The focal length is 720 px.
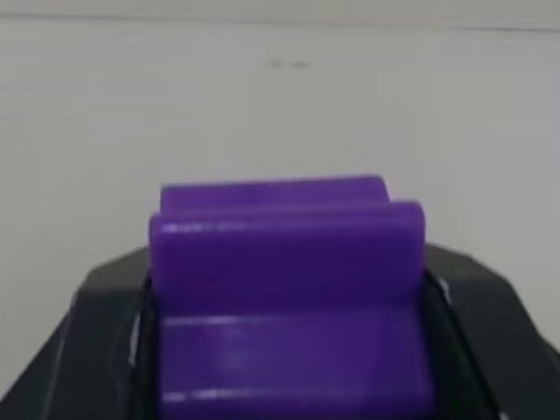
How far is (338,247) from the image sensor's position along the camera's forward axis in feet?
0.253

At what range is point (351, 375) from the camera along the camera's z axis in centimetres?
7.4

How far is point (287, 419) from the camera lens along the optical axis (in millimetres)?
72

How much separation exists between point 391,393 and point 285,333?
0.041 feet

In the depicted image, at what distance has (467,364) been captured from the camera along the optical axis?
0.068 meters

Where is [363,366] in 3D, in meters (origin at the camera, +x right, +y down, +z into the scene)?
(0.009, 0.016, 0.075)

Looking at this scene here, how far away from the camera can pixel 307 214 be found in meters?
0.077

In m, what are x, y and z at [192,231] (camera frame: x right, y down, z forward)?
(-0.009, 0.002, 0.075)

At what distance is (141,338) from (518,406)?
35 millimetres

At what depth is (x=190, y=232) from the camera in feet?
0.246

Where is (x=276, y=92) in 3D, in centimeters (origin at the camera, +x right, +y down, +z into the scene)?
(-0.1, -3.2, 19.4)

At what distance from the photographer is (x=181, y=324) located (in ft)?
0.257

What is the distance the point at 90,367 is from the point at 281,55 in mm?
157

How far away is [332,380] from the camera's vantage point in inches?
2.90

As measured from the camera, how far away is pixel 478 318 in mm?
71

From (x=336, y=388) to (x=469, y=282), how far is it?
0.057ft
